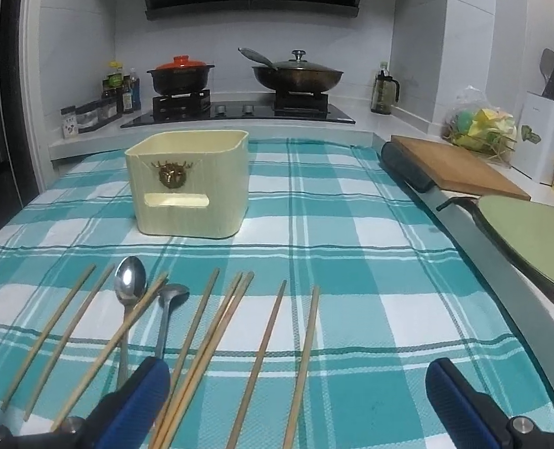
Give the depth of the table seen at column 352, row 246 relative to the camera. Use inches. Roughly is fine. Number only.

16

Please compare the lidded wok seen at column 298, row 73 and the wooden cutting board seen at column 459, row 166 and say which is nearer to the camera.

wooden cutting board

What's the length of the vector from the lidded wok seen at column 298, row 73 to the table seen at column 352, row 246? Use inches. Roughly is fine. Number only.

28

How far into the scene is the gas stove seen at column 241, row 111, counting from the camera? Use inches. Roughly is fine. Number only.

39

